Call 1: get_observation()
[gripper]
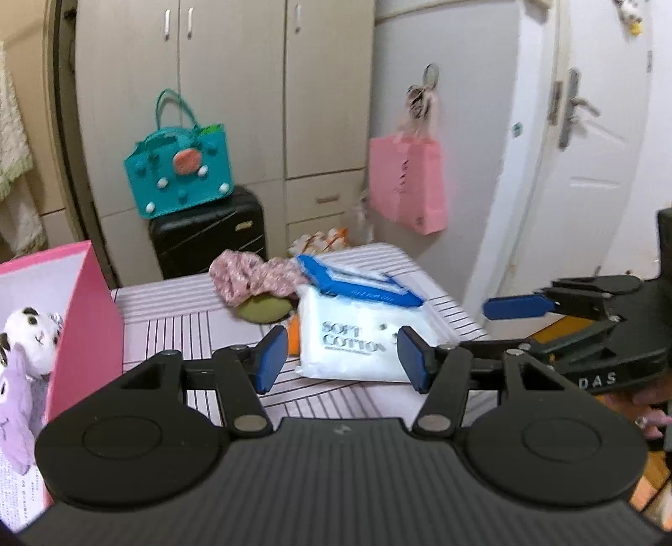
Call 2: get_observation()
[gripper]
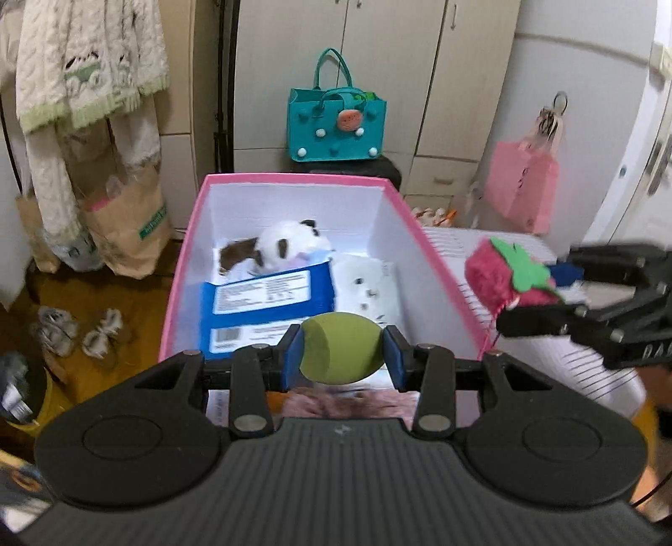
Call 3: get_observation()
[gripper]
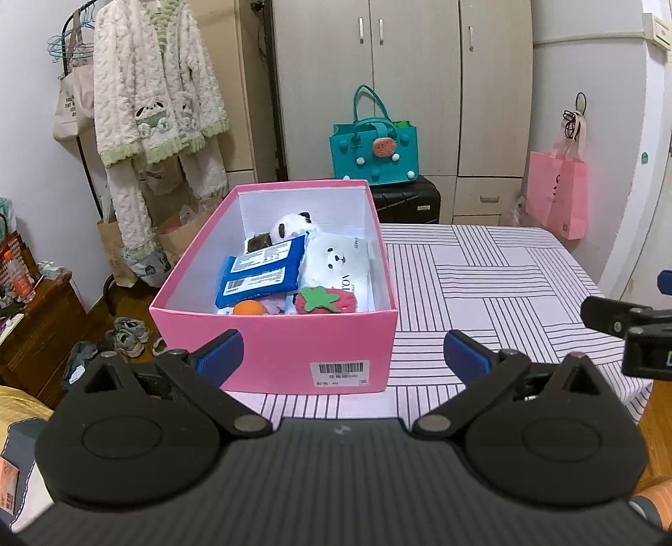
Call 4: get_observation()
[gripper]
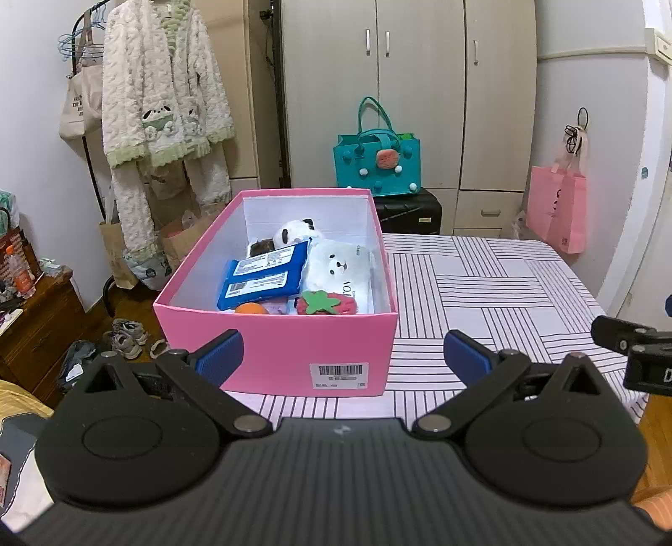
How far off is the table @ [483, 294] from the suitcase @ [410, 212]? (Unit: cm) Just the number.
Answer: 68.7
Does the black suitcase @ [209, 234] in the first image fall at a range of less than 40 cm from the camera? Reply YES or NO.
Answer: NO
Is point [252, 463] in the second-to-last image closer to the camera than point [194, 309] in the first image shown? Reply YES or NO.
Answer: YES
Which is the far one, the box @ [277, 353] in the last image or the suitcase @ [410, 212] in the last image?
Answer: suitcase
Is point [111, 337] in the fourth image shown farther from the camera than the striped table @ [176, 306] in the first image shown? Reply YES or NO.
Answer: YES
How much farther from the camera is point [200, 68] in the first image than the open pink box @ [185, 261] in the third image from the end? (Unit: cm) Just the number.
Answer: 56.3
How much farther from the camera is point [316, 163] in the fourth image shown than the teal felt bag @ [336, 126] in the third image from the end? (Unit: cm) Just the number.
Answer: 32.6
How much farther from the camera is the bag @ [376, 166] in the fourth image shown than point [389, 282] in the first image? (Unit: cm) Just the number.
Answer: 67.7
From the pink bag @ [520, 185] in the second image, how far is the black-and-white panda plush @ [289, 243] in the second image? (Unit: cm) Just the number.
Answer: 98.1
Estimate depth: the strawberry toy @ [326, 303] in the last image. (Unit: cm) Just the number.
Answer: 30.8
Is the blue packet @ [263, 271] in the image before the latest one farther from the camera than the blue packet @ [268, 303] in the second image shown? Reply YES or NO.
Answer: YES
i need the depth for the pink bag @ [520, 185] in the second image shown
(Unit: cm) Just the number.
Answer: 95.8
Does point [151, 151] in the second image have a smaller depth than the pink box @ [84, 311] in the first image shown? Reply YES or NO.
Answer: NO
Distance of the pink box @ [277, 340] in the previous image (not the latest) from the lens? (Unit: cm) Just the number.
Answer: 23.6
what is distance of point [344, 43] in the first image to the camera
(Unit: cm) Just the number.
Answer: 94.2
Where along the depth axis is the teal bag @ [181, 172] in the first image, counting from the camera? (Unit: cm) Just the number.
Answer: 75.1
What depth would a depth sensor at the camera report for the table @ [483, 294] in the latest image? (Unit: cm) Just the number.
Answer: 42.0
